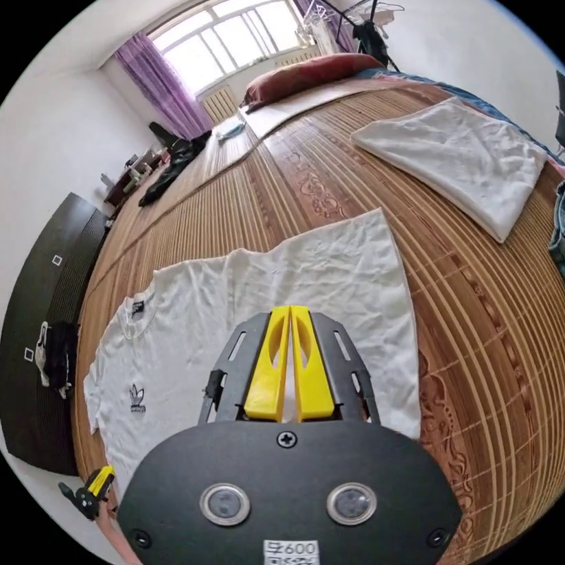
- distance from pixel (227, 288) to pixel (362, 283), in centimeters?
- Roughly 23.6 centimeters.
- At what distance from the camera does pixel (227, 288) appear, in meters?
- Its depth is about 0.347 meters.
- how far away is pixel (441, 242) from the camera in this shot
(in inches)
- 7.6 inches from the camera.
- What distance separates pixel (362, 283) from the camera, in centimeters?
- Roughly 21.4 centimeters.
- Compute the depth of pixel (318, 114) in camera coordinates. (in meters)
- The depth is 0.468 meters.
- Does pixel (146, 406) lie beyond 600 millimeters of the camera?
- no
